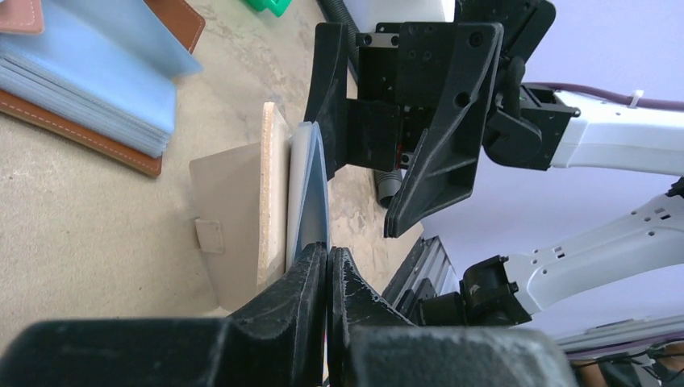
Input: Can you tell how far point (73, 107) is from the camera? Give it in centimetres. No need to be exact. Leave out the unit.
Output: 19
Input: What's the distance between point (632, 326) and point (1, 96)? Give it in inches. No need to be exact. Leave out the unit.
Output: 36
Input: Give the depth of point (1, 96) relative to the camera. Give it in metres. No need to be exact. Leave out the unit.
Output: 0.17
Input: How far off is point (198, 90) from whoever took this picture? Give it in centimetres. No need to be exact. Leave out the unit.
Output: 31
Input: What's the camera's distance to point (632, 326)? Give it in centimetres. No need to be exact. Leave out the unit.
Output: 66
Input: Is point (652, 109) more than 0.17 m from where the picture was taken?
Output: yes
